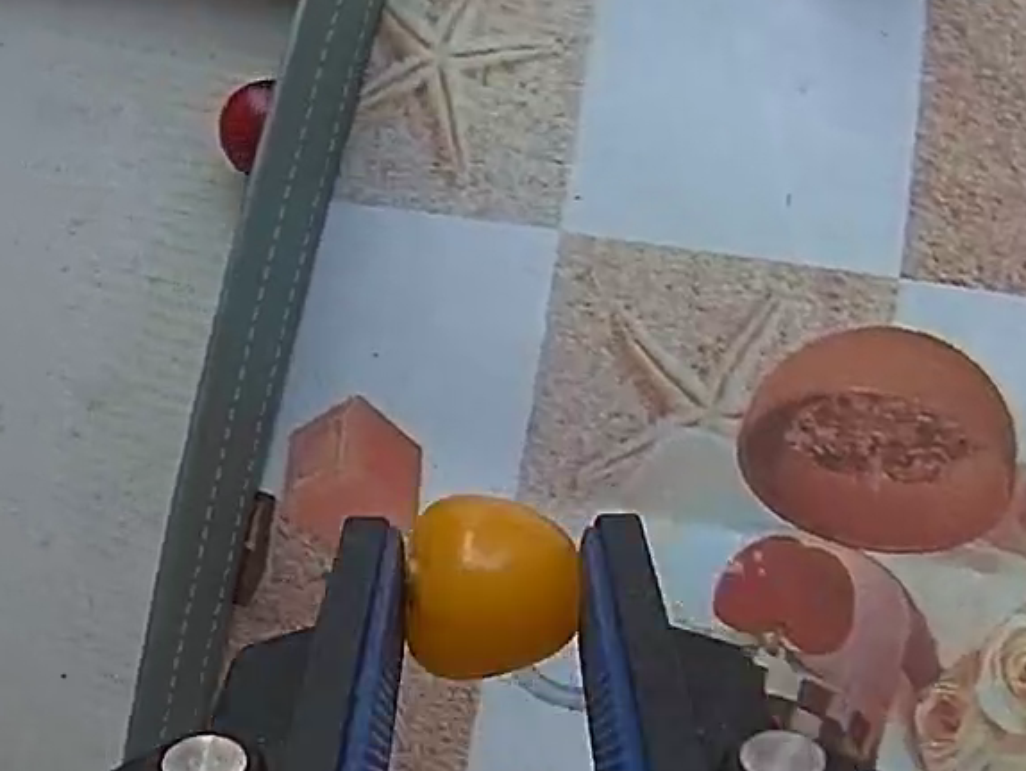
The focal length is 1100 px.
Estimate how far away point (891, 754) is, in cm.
18.2
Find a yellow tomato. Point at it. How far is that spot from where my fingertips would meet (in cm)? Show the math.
Where the fingertips would meet: at (493, 580), depth ≈ 12.9 cm
Yellow tomato: at (496, 576), depth ≈ 11.2 cm
Forward = object depth − fingertip depth = 11.2 − 12.9 = -1.7 cm
Right of the fingertips ≈ 0.0 cm
Down from the fingertips ≈ -0.5 cm
Distance = √(forward² + right² + down²) = √((-1.7)² + 0.0² + (-0.5)²) = 1.8 cm
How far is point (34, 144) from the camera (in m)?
0.245
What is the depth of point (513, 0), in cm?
22.1
